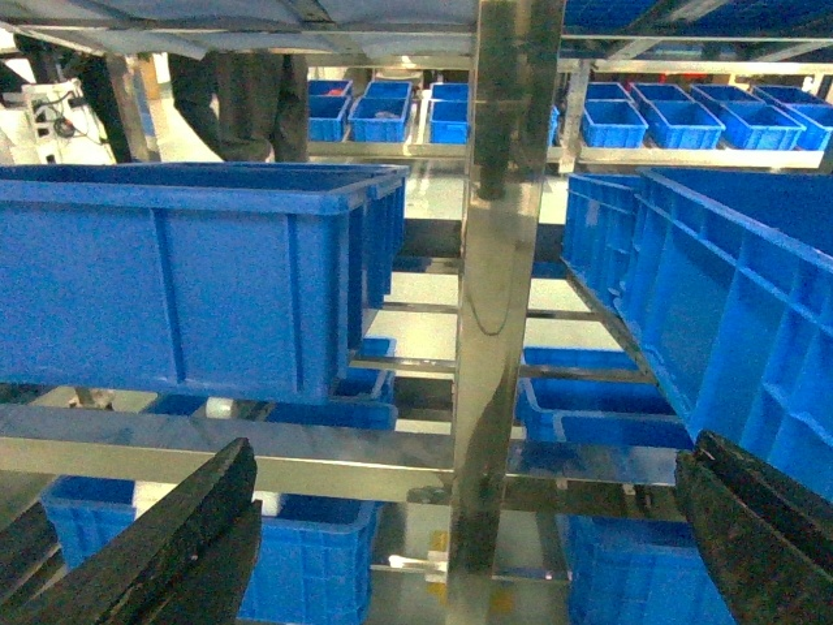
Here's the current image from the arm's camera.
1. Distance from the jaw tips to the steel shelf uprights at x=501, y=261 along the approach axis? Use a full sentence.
The axial distance from the jaws to the steel shelf uprights at x=501, y=261 is 20.5 cm.
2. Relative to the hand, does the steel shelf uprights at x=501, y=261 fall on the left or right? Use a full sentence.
In the photo, the steel shelf uprights at x=501, y=261 are found to the right of the gripper.
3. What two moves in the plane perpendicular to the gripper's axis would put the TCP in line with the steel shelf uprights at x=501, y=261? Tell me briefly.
Move the gripper 3.3 cm right and 5.2 cm down.
